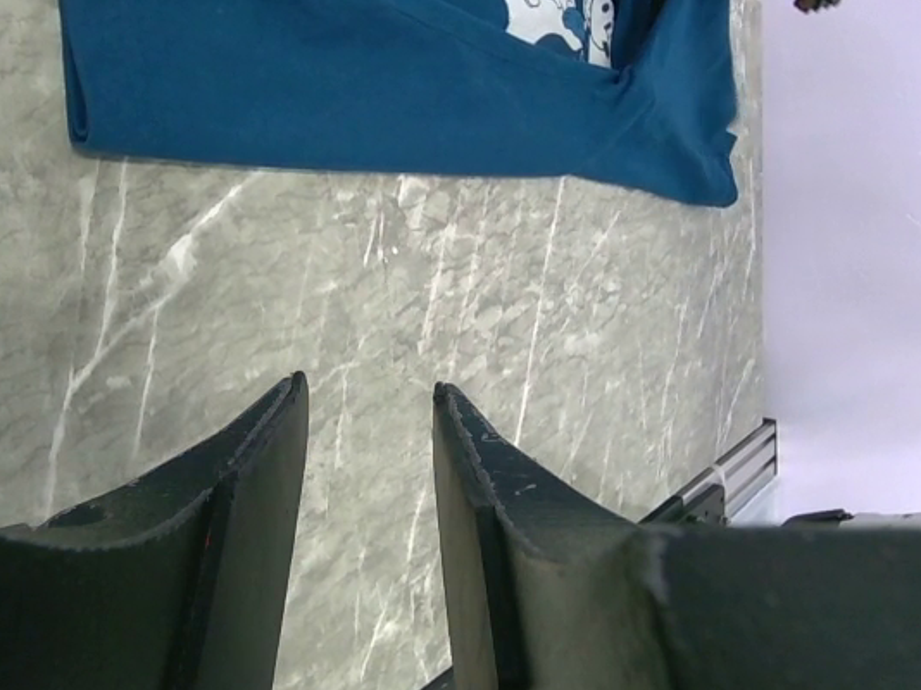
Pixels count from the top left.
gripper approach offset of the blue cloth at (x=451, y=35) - 26 centimetres.
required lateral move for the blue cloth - Right.
